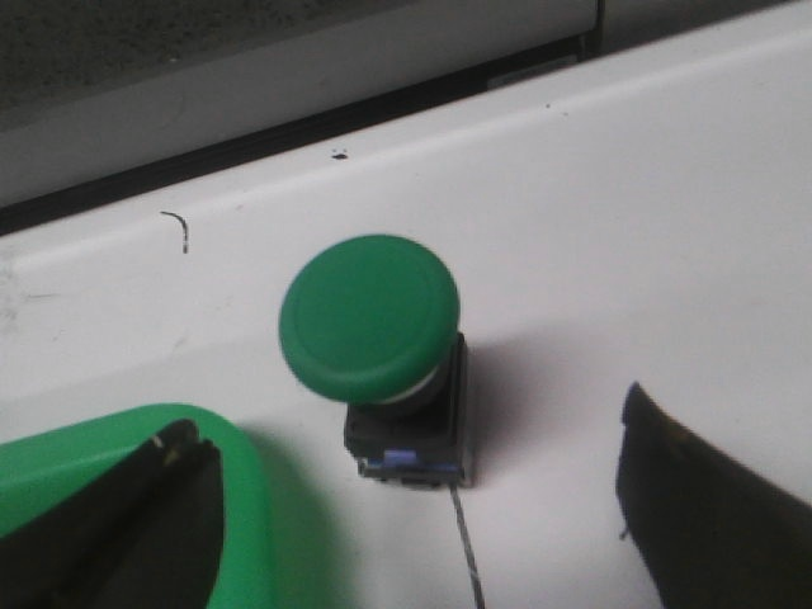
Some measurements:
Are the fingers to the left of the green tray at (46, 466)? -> no
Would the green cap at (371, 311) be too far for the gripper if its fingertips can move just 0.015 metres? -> yes
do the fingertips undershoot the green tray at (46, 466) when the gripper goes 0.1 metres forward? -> no
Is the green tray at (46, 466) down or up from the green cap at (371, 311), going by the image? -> down
